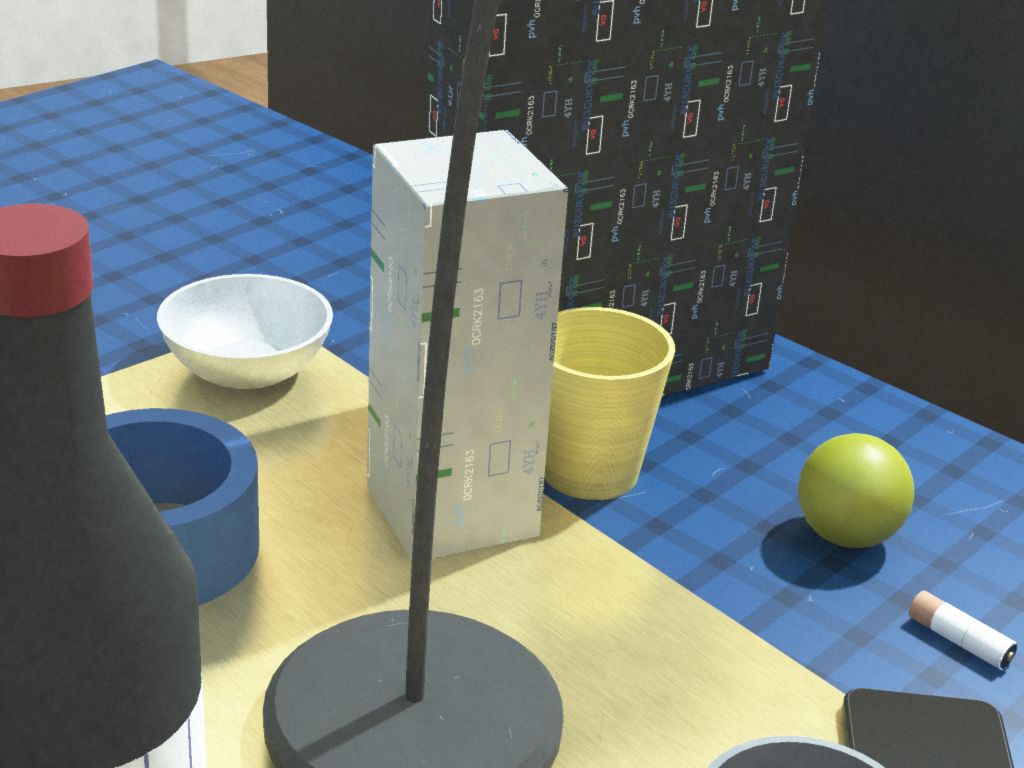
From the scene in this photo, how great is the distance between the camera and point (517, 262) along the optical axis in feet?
2.451

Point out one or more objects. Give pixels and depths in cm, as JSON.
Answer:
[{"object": "box", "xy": [482, 343], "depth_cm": 76.2}, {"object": "ball", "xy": [856, 490], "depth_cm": 81.2}]

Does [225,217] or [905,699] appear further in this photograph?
[225,217]

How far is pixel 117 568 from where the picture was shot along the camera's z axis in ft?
1.499

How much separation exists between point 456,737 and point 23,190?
0.618 m

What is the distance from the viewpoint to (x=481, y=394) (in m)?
0.776

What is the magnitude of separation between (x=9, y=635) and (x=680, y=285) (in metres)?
0.537

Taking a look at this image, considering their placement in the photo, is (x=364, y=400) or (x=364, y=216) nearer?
(x=364, y=400)

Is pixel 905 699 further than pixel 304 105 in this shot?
No

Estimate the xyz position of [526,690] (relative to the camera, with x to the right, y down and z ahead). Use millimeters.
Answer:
(6, 129, 711)

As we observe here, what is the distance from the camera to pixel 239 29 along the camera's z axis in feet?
12.451

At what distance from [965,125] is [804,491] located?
32.6 cm

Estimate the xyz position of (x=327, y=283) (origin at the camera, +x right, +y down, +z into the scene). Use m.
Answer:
(-0.115, -0.063, 1.055)

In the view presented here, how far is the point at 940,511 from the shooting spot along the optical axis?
2.885 ft

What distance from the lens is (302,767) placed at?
66.7 centimetres

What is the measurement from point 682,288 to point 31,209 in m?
0.535

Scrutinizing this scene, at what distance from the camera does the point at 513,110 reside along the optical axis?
81.1 cm

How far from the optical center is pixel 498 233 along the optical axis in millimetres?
735
